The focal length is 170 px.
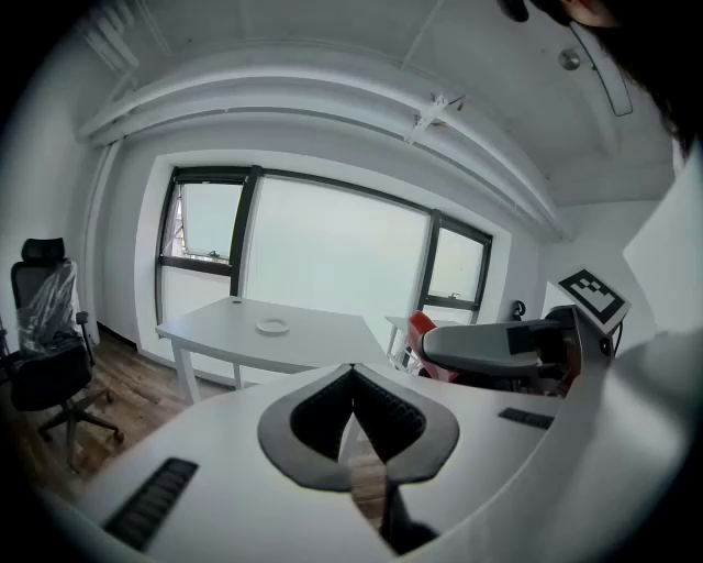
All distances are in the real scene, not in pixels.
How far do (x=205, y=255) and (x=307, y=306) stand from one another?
1106 millimetres

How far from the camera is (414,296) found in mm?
1594

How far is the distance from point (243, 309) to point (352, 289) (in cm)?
90.2

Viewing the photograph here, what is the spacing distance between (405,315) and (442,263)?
0.668 m

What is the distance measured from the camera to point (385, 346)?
162.7 cm

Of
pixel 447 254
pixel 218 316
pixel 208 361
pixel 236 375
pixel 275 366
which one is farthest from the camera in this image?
pixel 447 254

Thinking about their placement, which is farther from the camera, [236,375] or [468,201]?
[468,201]

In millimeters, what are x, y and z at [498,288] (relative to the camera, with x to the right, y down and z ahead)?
(1661, 72, 1533)

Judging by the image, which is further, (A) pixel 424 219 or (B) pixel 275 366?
(A) pixel 424 219

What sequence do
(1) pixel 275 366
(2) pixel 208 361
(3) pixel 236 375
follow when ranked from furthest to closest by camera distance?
(2) pixel 208 361 > (3) pixel 236 375 > (1) pixel 275 366

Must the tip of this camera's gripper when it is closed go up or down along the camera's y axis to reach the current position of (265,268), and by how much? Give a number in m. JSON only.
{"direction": "up", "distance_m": 0.167}

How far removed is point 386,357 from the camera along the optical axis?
0.598 m

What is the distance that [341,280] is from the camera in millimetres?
1442

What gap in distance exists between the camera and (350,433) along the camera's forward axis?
61.5cm

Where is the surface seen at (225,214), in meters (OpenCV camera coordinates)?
(-1.117, -0.596, 1.196)

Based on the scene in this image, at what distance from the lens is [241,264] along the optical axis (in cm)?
116.8

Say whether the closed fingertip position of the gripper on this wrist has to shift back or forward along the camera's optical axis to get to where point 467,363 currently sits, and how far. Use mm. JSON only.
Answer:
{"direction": "back", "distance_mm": 25}

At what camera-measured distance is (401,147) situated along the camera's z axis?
101.0cm

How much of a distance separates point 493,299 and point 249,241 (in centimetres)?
255.0

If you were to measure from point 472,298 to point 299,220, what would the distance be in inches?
83.61

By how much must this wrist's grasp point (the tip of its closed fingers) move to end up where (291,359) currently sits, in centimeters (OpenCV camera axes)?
(-20.2, 19.3, 37.7)

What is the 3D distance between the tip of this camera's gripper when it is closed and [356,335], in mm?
684

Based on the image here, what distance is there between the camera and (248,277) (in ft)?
4.174

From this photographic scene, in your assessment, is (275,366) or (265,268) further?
(265,268)

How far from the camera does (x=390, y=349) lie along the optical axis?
117.2 cm

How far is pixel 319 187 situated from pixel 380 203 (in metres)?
0.567

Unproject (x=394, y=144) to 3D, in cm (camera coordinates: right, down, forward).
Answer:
(31.3, -101.4, 99.3)
